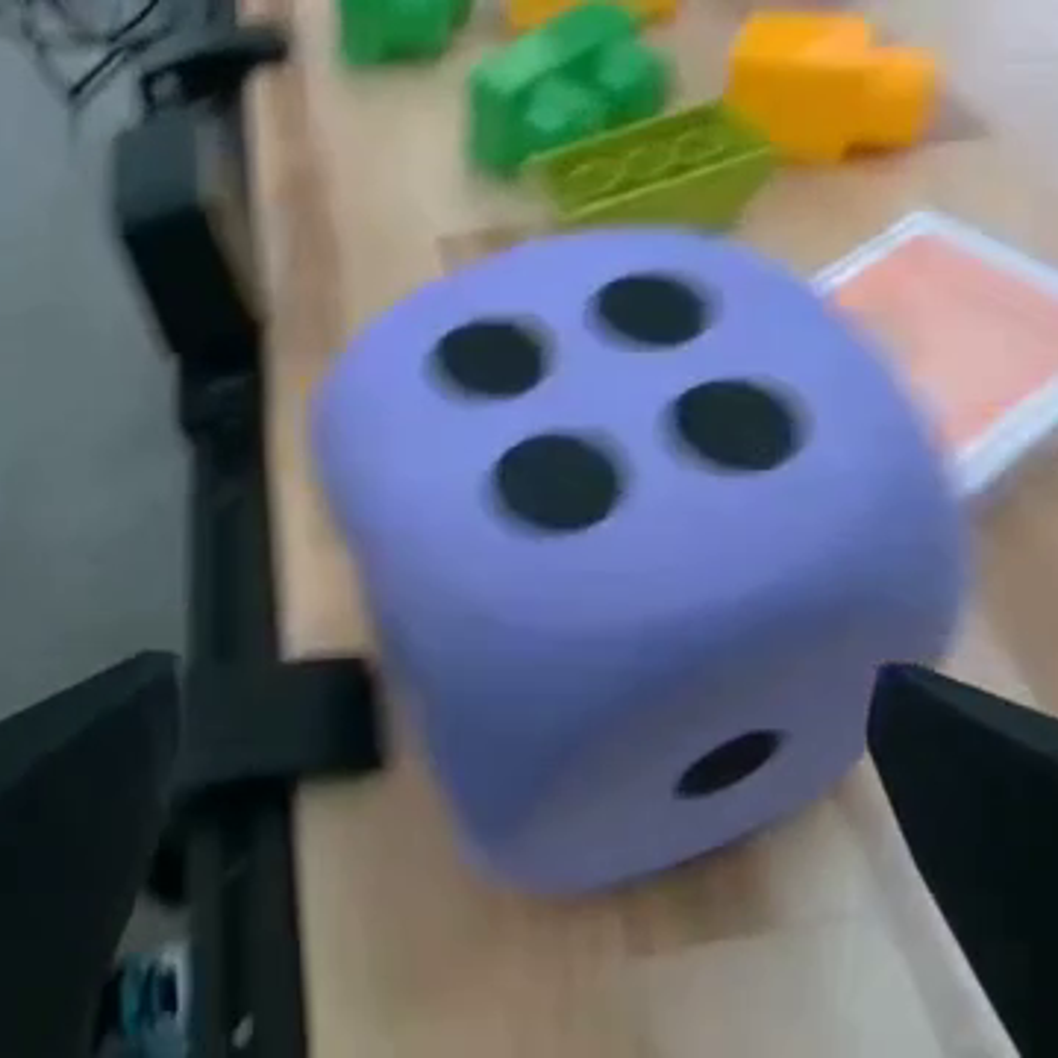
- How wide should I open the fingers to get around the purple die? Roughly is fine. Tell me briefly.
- Somewhere near 8 centimetres.
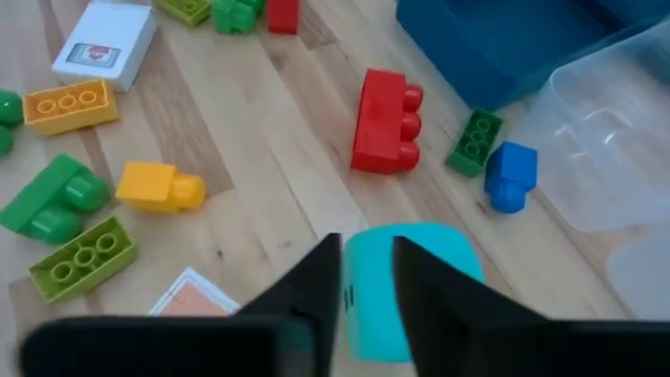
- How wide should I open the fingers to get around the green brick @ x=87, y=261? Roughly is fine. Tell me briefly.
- Somewhere near 4 centimetres.
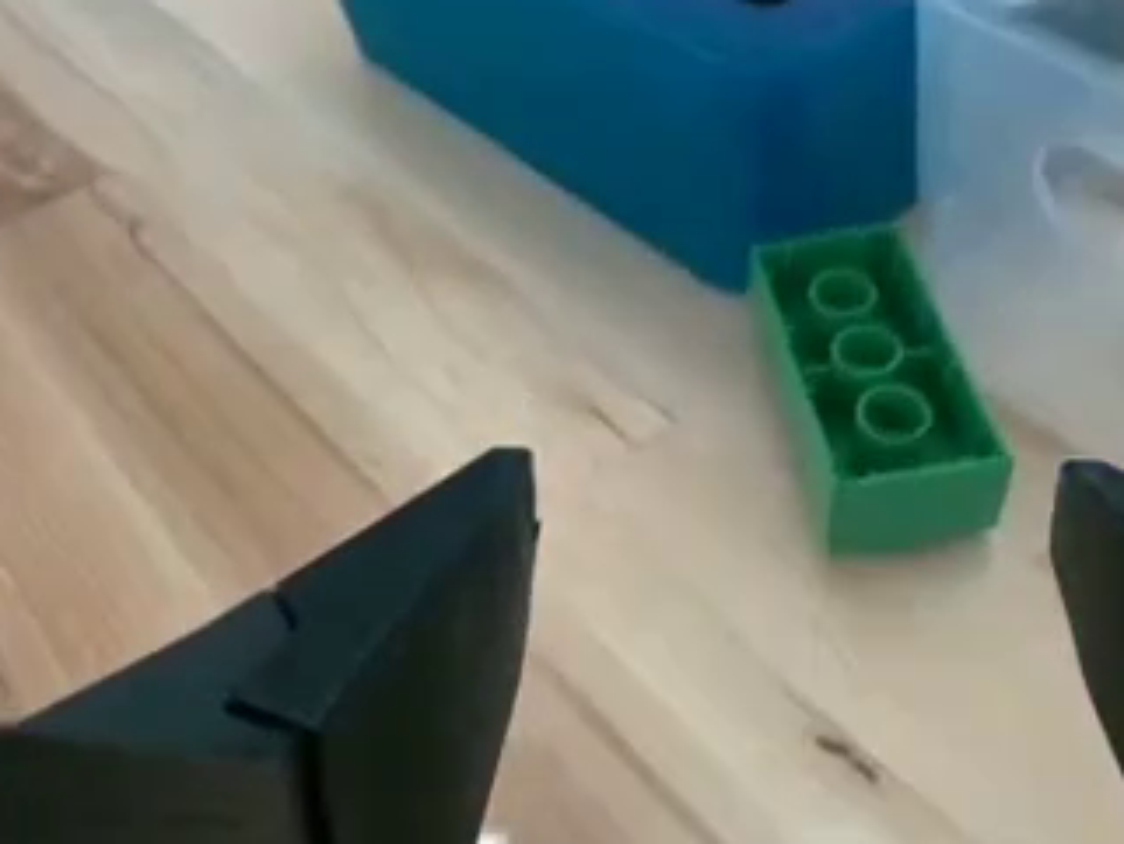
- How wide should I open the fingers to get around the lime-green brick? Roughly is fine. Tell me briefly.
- Somewhere near 3 centimetres.
